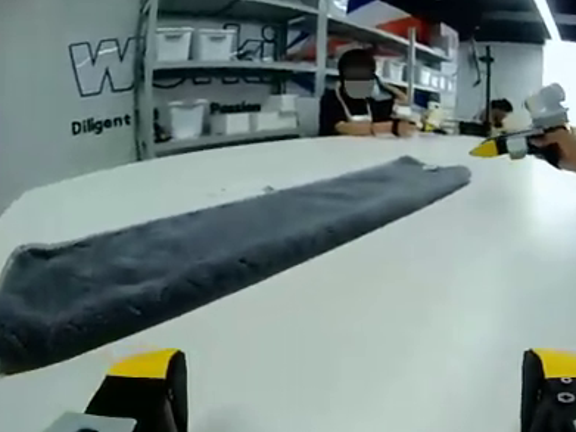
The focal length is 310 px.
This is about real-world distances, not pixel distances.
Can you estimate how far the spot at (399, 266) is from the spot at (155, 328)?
About 20.0 centimeters

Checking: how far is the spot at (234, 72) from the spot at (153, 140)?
About 118.3 centimeters

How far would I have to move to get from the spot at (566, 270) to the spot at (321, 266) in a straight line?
About 23.5 centimeters

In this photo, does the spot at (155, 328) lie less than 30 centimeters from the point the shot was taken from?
Yep

